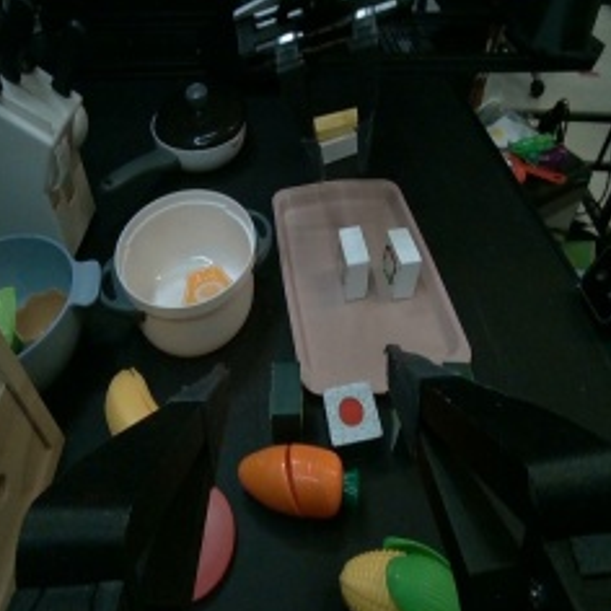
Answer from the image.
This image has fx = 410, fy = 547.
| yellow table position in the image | Yellow table not visible. |
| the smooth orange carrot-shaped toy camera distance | 10.0 inches. |
